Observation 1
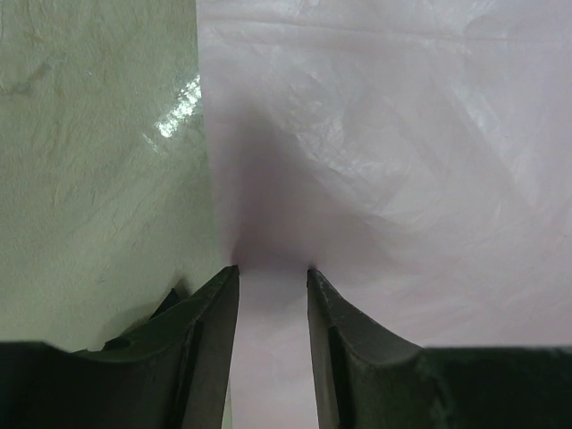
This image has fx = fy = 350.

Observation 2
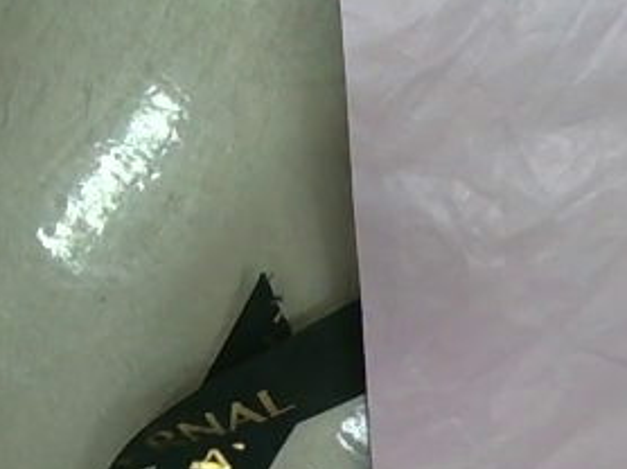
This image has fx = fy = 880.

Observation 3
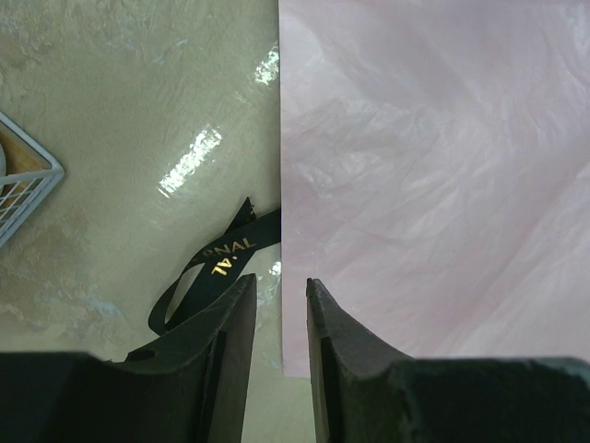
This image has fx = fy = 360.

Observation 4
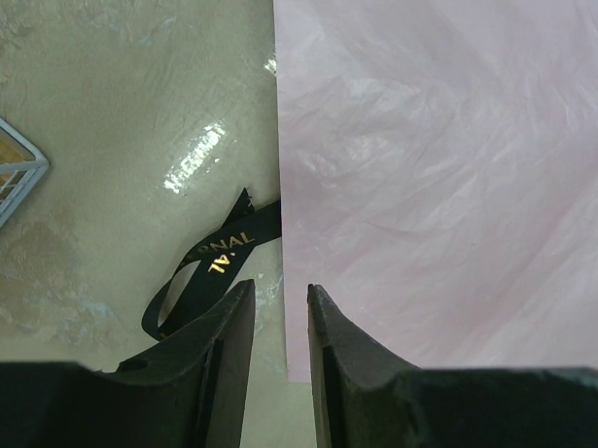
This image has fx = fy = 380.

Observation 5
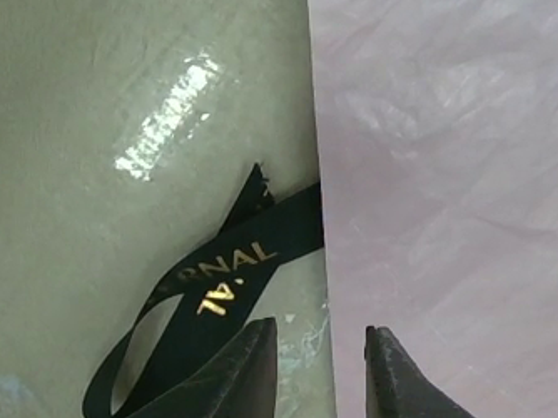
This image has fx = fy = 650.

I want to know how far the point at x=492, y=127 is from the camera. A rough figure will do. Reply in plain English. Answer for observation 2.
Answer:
It's roughly 19 centimeters from the lens.
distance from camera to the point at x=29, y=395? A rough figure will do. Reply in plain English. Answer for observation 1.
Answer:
About 3 centimeters from the camera.
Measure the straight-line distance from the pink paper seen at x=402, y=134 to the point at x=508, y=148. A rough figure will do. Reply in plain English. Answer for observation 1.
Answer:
Best guess: 4 centimeters.
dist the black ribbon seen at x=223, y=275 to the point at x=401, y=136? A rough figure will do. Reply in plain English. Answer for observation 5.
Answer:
I'd say 8 centimeters.
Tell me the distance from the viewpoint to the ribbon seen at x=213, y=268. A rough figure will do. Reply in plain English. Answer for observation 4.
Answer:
Maybe 25 centimeters.
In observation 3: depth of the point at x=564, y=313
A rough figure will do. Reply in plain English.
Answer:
I'd say 28 centimeters.
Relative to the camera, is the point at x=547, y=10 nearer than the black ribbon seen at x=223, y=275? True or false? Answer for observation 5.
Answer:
true
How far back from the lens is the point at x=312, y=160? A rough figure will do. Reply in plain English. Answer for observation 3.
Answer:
Somewhere near 22 centimeters.
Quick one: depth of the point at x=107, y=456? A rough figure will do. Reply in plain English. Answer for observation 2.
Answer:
Maybe 22 centimeters.
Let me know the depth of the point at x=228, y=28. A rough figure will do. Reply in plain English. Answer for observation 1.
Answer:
12 centimeters or so.
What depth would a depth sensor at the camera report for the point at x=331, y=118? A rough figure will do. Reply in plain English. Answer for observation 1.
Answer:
Around 13 centimeters.
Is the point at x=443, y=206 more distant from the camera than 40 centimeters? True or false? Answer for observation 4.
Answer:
false
